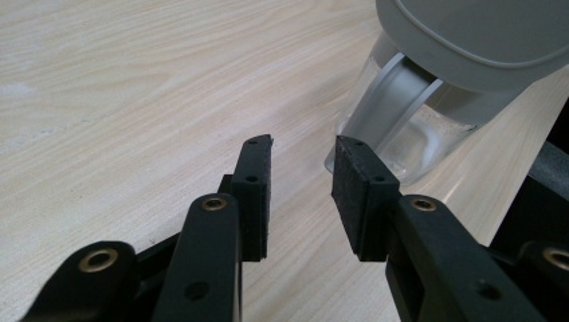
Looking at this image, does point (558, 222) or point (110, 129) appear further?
point (558, 222)

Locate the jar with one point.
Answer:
[403, 134]

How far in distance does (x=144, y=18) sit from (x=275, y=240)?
223 mm

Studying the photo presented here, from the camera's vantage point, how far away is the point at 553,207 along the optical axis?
341mm

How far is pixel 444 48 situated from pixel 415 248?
0.083 meters

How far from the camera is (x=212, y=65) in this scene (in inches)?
9.15

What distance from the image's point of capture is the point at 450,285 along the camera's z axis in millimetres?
51

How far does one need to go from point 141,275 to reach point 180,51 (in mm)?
210

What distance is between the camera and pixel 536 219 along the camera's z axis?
325 mm

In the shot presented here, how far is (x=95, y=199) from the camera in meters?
0.154

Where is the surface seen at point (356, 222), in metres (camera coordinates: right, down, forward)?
(0.022, 0.019, 0.088)

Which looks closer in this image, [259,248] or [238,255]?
[238,255]

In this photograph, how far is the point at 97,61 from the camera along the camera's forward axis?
210 mm

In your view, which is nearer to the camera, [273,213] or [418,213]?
[418,213]

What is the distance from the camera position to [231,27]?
0.876 feet

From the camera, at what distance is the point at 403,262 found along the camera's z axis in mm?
75

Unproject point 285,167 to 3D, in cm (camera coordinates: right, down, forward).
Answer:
(0.1, 0.4, 19.0)

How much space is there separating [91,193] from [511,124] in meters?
0.339
